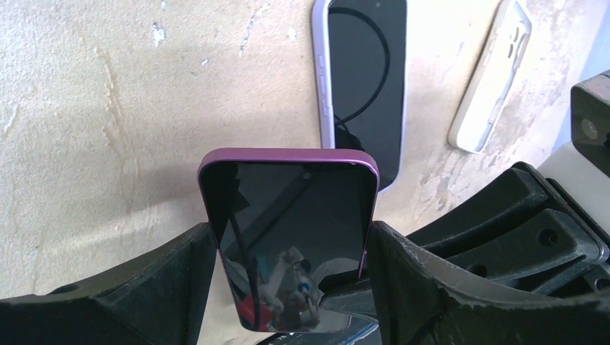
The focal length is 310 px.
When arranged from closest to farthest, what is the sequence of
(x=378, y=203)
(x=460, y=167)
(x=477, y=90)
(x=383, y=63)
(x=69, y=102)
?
(x=69, y=102) → (x=383, y=63) → (x=378, y=203) → (x=477, y=90) → (x=460, y=167)

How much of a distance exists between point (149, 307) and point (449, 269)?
0.272 feet

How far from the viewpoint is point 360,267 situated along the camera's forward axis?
0.156 meters

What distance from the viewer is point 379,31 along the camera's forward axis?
0.195m

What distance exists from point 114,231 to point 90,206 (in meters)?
0.017

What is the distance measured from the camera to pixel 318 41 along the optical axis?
17.6cm

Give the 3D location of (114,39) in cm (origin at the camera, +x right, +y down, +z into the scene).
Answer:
(-8.0, -5.6, 12.5)

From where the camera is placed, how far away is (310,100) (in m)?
0.197

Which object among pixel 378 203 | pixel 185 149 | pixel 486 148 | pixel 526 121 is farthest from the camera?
pixel 526 121

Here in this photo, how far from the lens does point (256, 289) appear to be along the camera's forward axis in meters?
0.160

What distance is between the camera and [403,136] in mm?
250

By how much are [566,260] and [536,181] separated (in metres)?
0.043

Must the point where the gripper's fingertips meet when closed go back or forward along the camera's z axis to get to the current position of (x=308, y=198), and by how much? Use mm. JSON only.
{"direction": "back", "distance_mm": 25}

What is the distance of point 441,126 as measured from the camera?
30.8 cm

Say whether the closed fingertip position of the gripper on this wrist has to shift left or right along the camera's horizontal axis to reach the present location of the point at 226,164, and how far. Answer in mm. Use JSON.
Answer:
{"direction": "left", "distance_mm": 22}

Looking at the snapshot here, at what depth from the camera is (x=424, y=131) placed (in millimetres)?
292

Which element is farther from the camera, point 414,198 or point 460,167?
point 460,167

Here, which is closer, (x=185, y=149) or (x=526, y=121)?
(x=185, y=149)

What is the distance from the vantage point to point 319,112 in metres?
0.204

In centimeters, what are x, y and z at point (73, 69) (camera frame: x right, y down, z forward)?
(-9.3, -4.2, 12.0)

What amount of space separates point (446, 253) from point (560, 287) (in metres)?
0.048

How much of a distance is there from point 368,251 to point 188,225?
101 millimetres

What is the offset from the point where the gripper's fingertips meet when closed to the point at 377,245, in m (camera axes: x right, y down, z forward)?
(0.036, 0.005, -0.018)

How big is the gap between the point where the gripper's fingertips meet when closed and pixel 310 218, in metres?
0.020

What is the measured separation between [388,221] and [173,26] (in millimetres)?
248

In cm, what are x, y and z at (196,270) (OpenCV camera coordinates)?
(-4.3, 3.6, 11.6)

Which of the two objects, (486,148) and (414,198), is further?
(486,148)
